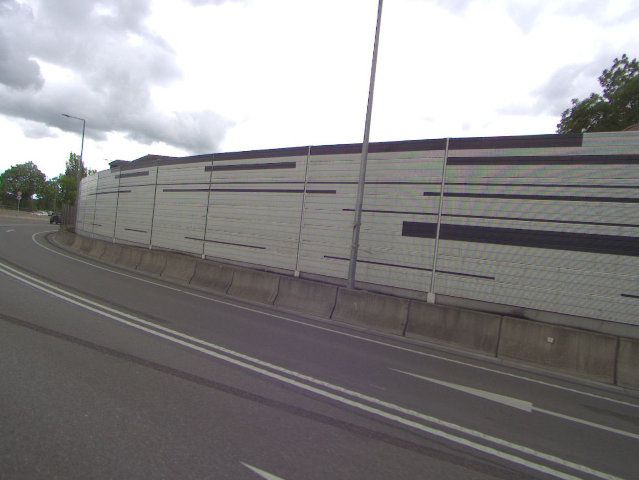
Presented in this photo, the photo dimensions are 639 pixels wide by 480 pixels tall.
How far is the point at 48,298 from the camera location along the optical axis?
7934 millimetres

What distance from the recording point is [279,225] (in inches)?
537

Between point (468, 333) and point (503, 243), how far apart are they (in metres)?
2.49

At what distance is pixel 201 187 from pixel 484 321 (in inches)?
479

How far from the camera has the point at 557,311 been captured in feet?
30.0

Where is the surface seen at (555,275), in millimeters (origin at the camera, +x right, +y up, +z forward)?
(5482, -790, 9231)

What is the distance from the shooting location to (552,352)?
795cm

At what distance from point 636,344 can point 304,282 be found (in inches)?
292

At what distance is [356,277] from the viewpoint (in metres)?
11.8

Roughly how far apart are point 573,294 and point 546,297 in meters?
0.55

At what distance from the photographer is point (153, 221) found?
18.9 m

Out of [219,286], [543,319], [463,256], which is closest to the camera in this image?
[543,319]

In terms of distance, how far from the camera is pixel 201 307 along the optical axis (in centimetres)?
952

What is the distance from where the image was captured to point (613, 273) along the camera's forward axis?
870cm

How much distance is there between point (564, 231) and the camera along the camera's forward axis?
30.2 ft

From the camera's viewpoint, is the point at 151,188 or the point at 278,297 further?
the point at 151,188

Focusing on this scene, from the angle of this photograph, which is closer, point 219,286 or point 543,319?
point 543,319

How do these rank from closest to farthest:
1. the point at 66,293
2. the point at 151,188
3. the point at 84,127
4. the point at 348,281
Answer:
the point at 66,293 < the point at 348,281 < the point at 151,188 < the point at 84,127

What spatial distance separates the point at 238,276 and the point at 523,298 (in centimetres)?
818

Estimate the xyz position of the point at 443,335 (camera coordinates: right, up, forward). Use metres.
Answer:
(2.81, -2.09, 8.97)

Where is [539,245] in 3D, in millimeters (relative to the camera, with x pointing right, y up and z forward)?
(5211, -120, 9417)

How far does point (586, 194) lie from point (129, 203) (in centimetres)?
2036

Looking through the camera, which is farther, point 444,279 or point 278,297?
point 278,297
